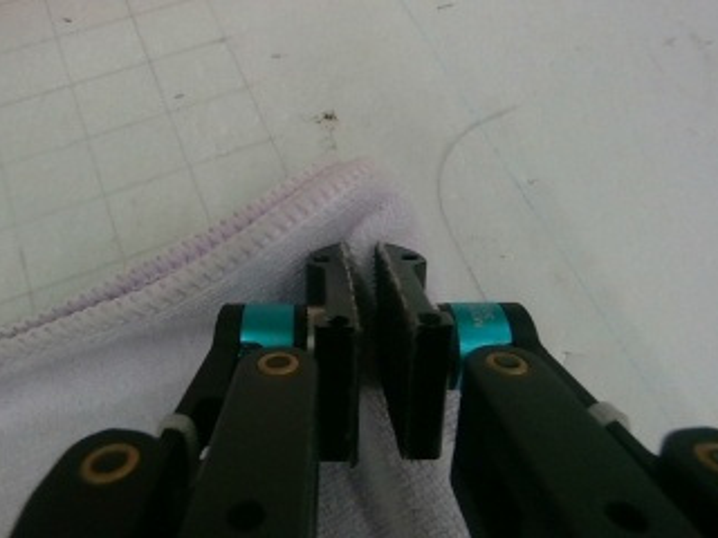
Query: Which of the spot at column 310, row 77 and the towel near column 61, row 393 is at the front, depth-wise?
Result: towel near column 61, row 393
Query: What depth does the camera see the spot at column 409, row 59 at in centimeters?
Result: 14.9
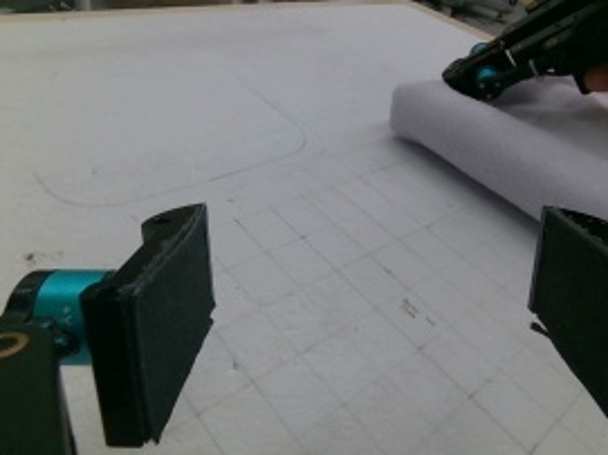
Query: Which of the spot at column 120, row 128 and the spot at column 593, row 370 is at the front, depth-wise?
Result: spot at column 593, row 370
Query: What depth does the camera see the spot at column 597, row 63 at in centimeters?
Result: 25.4
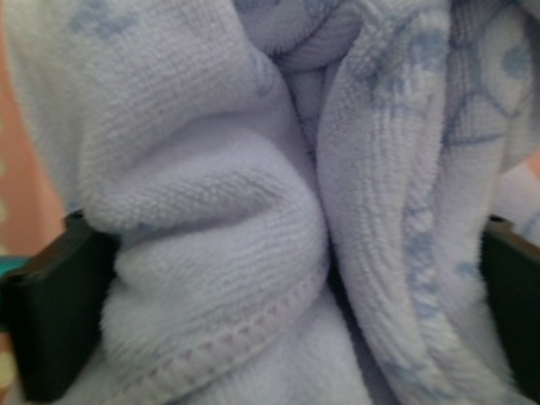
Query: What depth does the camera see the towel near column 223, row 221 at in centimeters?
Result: 6.9
